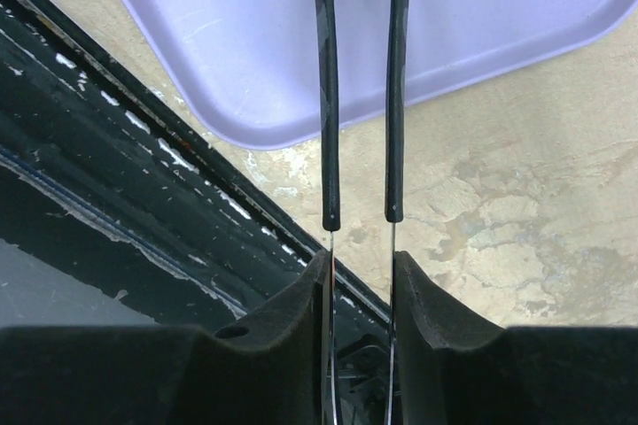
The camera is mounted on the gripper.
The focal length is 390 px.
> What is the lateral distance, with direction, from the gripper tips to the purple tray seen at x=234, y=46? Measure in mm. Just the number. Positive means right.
-59
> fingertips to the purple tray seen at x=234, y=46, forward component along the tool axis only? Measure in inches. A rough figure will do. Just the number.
3
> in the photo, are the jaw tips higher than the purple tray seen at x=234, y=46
no
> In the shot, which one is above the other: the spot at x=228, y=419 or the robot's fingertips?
the robot's fingertips
